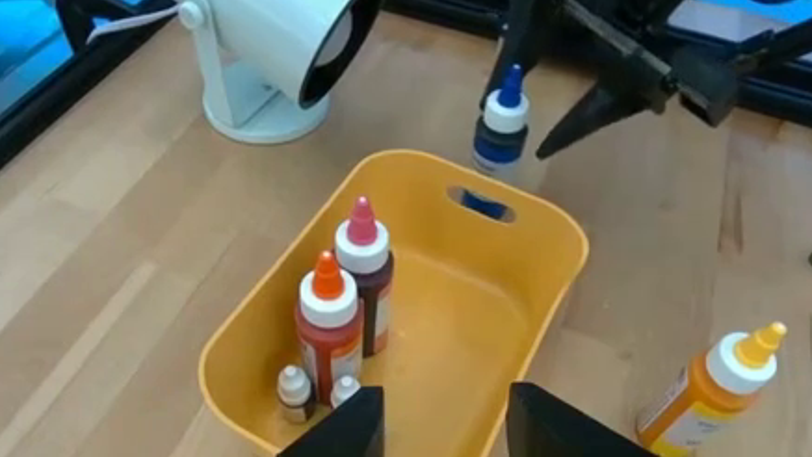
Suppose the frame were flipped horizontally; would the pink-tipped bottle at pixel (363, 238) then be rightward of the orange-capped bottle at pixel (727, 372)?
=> yes
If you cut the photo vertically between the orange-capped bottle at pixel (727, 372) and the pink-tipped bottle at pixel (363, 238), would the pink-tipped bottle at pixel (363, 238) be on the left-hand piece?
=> yes
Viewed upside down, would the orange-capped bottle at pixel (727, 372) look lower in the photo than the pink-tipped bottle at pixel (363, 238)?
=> no
